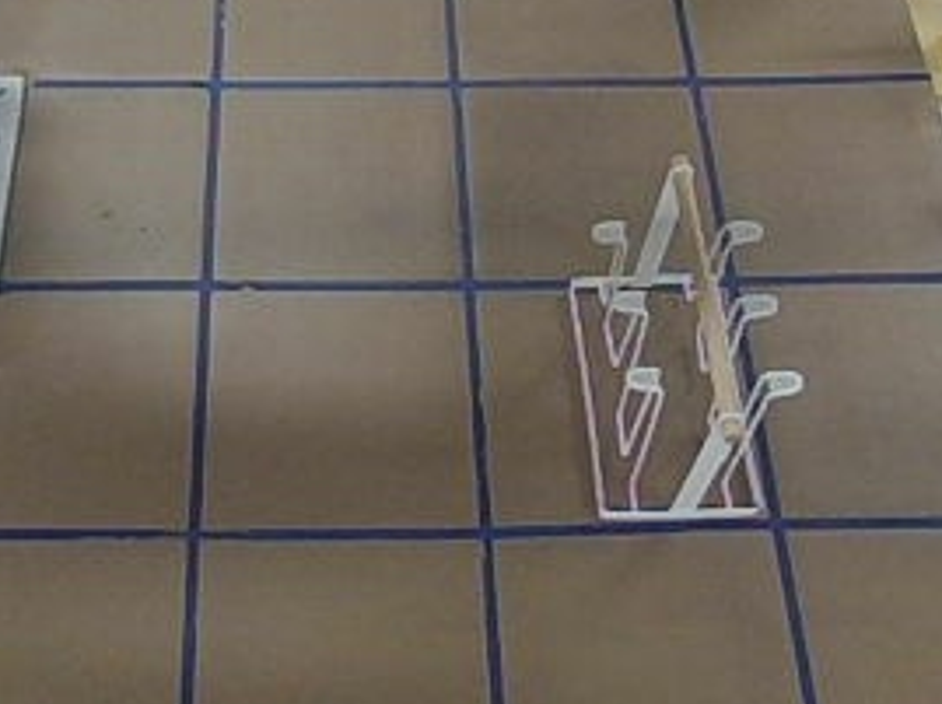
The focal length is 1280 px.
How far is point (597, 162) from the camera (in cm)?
125.1
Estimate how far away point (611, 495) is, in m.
1.07
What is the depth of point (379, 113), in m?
1.28
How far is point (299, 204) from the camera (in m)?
1.23
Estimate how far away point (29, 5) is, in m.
1.35
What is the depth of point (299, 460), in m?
1.09
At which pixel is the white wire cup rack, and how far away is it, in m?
(677, 415), 1.106 m
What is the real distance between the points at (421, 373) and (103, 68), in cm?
47.2
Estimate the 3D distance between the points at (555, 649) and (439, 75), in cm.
59.4
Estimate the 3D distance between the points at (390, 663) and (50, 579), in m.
0.28
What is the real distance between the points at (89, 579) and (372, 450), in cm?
26.0
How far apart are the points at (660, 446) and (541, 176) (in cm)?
29.7
